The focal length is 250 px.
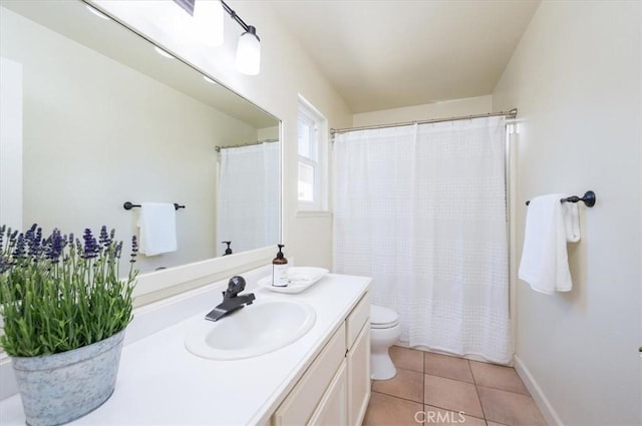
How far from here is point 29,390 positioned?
450 millimetres

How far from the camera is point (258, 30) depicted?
4.55 ft

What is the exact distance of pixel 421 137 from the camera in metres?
2.07

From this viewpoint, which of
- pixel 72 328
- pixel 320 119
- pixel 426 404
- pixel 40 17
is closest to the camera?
pixel 72 328

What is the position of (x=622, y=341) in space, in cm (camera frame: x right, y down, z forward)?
(106, 45, 89)

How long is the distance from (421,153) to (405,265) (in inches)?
36.4

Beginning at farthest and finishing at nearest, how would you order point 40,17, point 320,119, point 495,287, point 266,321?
point 320,119, point 495,287, point 266,321, point 40,17

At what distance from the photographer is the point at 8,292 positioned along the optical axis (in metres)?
0.45

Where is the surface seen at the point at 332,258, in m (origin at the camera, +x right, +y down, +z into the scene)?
(0.11, 0.42, 2.36)

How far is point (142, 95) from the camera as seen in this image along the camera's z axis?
2.91 feet

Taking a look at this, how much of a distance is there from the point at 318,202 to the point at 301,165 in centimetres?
41

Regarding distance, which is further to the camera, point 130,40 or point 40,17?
point 130,40

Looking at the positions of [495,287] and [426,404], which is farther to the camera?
[495,287]

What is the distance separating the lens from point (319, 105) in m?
2.17

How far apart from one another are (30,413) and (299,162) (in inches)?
67.9

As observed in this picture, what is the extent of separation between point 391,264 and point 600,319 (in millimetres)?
1274

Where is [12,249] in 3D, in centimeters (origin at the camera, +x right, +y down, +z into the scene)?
(-65, 8, 53)

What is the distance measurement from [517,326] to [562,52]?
1.73 meters

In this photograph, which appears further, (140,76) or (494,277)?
(494,277)

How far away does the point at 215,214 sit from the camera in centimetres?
118

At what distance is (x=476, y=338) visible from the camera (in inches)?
76.9

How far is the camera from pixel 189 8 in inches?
35.7

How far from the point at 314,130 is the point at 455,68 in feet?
4.28
